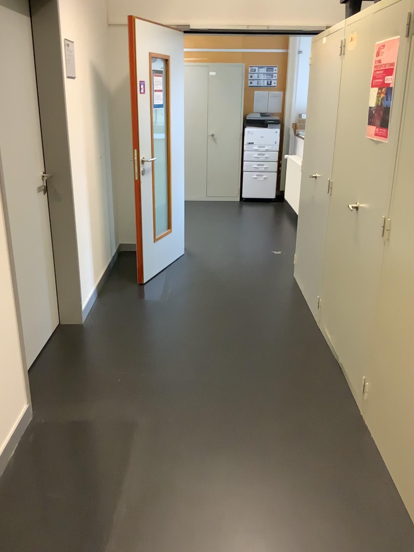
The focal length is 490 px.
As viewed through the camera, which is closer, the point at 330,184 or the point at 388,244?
the point at 388,244

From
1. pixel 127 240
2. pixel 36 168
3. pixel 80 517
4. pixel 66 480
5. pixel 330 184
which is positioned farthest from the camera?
pixel 127 240

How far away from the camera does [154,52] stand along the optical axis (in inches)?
149

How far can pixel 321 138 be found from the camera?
3299mm

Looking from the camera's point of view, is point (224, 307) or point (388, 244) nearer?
point (388, 244)

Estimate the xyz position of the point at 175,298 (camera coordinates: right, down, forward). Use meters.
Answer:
(-0.24, 0.17, 3.79)

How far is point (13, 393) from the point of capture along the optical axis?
2.14 meters

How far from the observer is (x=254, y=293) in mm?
3879

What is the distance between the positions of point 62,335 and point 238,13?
10.2ft

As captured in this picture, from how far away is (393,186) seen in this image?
2.02 meters

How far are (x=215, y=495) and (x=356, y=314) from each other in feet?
3.80

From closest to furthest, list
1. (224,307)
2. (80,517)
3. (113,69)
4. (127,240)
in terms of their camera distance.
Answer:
(80,517)
(224,307)
(113,69)
(127,240)

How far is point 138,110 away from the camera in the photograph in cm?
374

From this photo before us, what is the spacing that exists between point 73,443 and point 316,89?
2.65 metres

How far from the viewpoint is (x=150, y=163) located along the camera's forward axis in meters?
3.96

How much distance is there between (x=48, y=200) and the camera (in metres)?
2.99

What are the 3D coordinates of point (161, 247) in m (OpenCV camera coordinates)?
(-0.40, -0.26, 4.39)

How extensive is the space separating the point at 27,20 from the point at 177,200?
2.23 m

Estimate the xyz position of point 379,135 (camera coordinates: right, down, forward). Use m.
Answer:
(0.77, -0.63, 2.20)

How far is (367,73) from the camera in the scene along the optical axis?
2.34m

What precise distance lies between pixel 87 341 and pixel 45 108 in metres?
1.43

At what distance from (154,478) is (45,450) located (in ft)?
1.69

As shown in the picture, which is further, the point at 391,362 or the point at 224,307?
the point at 224,307
